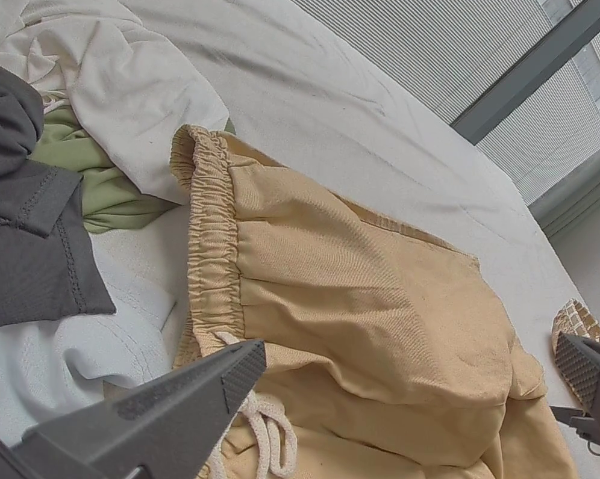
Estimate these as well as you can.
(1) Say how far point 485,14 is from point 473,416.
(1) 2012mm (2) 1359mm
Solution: 2
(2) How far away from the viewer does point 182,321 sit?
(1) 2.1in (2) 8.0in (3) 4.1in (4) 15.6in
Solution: 2
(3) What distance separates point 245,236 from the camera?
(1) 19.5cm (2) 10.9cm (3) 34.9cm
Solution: 1
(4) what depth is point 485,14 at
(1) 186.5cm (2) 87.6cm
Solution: 2
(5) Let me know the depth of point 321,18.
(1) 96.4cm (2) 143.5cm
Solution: 1
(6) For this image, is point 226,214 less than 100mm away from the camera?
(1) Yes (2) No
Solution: 2
